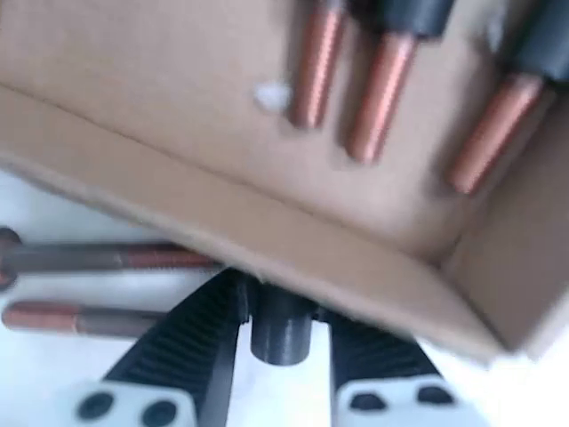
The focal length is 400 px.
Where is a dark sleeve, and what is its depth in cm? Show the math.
Location: (282, 343)
Endpoints: (275, 364), (289, 293)
Span in the image = sqrt((289 - 275)^2 + (364 - 293)^2) = 72 px
Actual span: about 2.2 cm
Depth = focal length * actual span / span in the image = 400 * 2.2 / 72 = 12.2 cm
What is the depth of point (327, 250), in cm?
9.9
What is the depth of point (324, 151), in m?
0.112
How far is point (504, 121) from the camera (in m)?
0.098
